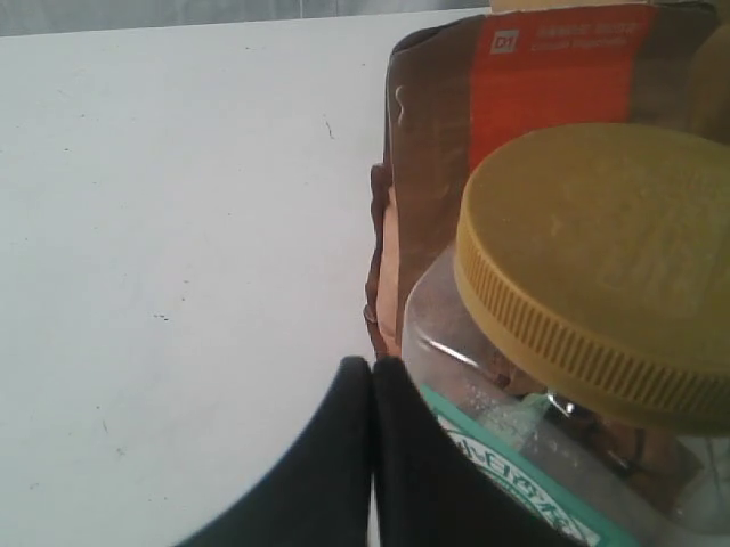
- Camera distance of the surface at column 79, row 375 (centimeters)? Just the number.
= 27.6
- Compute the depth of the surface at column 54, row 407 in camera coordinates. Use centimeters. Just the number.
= 26.2
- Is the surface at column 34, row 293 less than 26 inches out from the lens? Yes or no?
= Yes.
